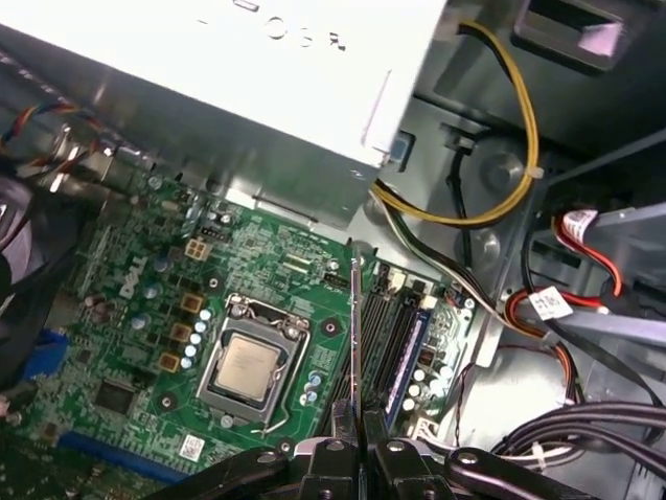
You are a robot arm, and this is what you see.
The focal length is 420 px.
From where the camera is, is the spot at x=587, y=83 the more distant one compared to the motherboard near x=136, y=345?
No
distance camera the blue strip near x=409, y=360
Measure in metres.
Maybe 0.229 m.
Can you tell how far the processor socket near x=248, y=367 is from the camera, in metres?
I'd say 0.239 m.
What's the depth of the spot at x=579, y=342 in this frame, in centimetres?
I'd estimate 18.9 cm.
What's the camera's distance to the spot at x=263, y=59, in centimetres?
The camera is 11.3 cm from the spot at x=263, y=59.
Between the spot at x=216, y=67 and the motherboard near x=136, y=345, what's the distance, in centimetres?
Approximately 19.0 cm.
